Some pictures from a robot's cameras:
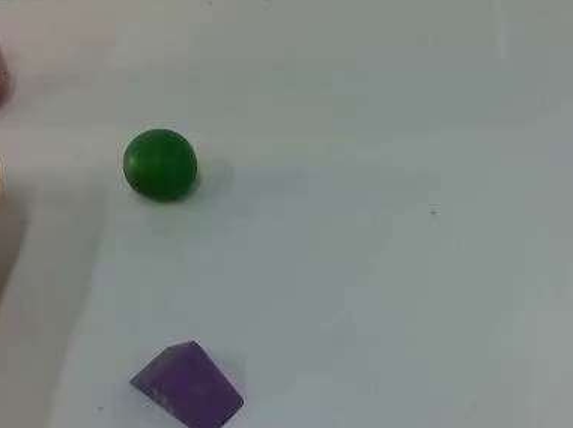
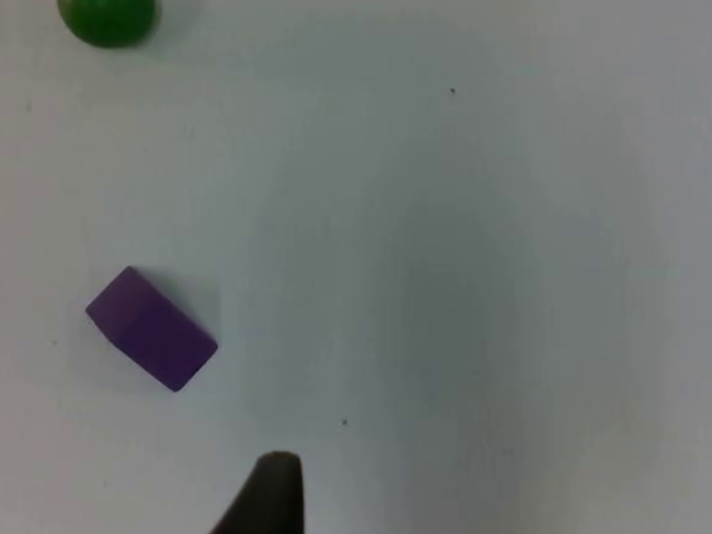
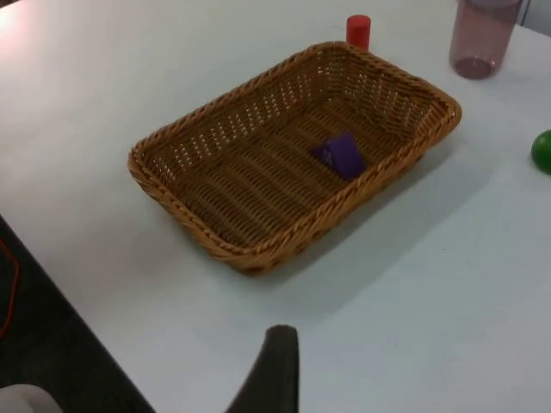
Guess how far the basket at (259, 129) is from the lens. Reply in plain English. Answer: 596 mm, roughly.
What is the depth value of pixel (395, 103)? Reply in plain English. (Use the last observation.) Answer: 572 mm or so.
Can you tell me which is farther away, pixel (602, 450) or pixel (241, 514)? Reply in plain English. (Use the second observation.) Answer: Pixel (602, 450) is deeper.
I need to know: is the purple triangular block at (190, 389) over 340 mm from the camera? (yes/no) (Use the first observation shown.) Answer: yes
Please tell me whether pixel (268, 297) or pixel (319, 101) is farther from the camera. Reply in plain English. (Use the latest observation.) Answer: Pixel (319, 101) lies farther out.
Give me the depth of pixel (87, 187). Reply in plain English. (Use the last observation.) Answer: About 561 mm.
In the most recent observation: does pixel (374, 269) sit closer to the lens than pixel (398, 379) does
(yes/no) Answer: no
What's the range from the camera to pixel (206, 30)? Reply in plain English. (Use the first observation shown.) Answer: About 710 mm.
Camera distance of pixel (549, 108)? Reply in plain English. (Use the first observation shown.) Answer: Looks like 606 mm.
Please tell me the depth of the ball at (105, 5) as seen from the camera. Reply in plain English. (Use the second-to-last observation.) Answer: Its depth is about 371 mm.
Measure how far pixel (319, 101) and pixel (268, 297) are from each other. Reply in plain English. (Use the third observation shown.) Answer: The distance is about 278 mm.
